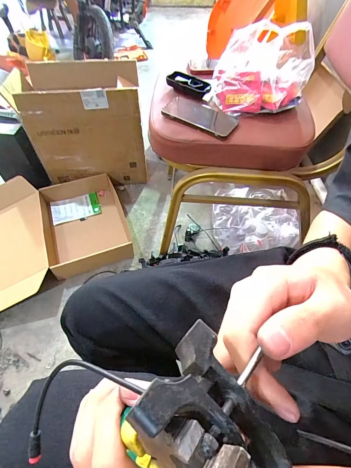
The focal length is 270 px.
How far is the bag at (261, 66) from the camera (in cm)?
60.4
